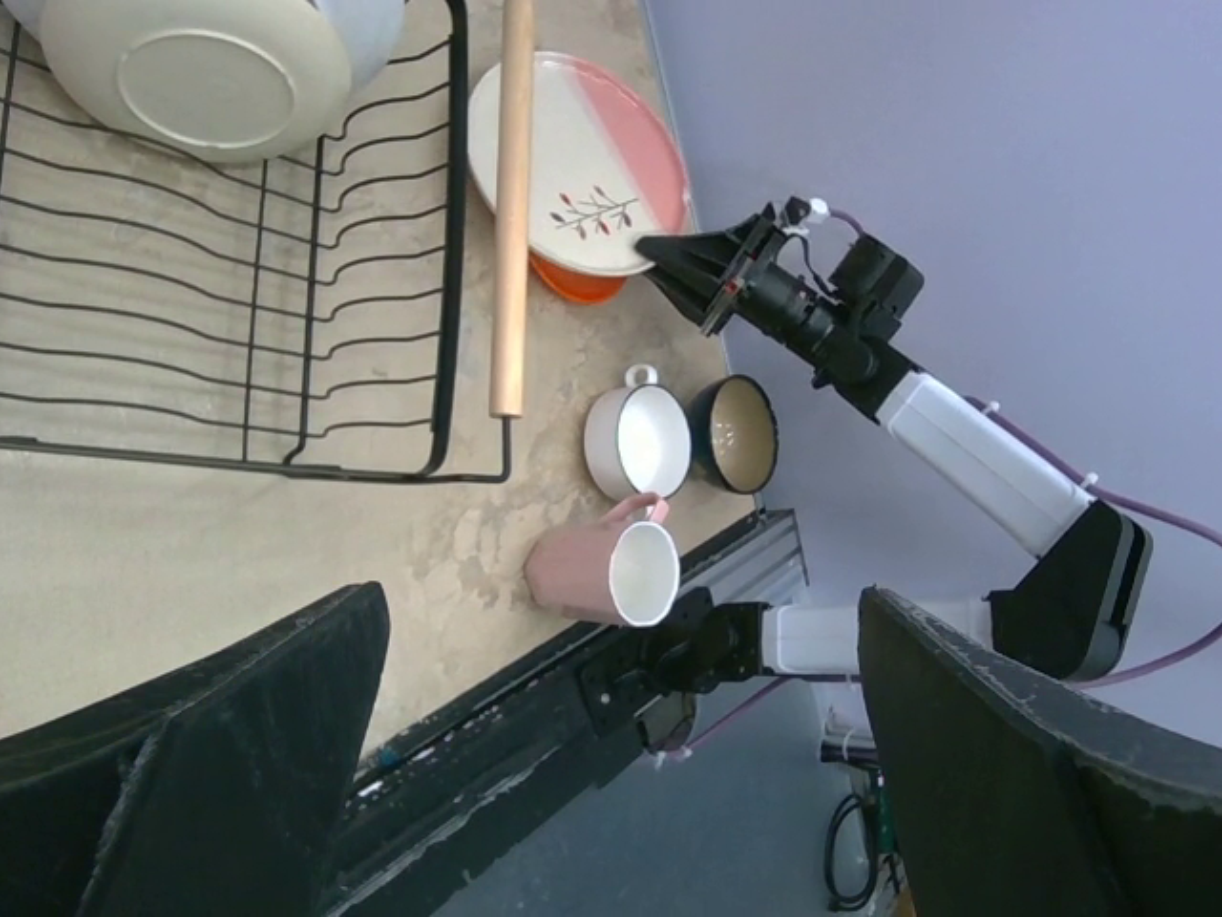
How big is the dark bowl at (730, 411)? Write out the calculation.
Real size ≈ 11.8 cm
Edge pixels: (729, 377), (740, 493)
Size in the image = √((740 − 729)² + (493 − 377)²) = 117 px
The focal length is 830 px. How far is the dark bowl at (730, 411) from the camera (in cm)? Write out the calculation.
Depth = focal length × real size / size in the image = 830 × 11.8 / 117 = 83.7 cm
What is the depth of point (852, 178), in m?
0.852
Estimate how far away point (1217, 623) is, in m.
0.749
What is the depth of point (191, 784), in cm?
8.5
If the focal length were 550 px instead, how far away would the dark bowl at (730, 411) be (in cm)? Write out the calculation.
Depth = focal length × real size / size in the image = 550 × 11.8 / 117 = 55.5 cm
